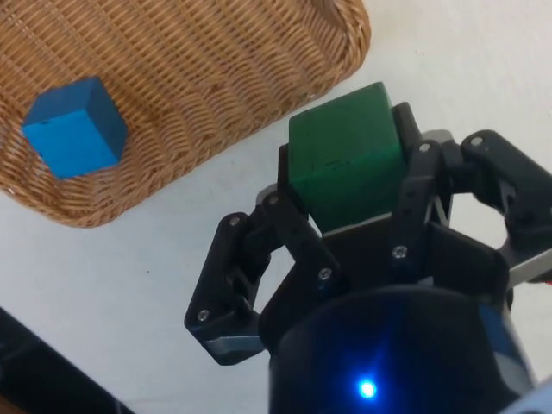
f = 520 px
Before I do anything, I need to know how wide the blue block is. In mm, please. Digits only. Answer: 65
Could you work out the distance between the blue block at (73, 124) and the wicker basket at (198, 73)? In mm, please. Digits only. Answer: 101
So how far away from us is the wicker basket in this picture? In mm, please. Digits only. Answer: 404
